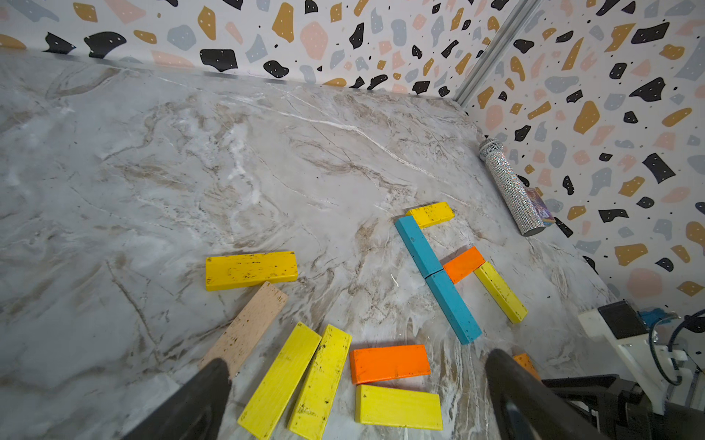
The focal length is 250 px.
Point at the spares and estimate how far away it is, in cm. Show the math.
Pixel: (297, 380)
Edges: (266, 373), (295, 390)
Size in pixels = sqrt((295 - 266)**2 + (390 - 373)**2) = 34 px
Real size ~ 2.9 cm
Depth = focal length * real size / size in pixels = 250 * 2.9 / 34 = 21.3 cm
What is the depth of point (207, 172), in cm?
31.2
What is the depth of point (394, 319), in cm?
30.4
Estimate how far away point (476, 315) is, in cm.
35.2
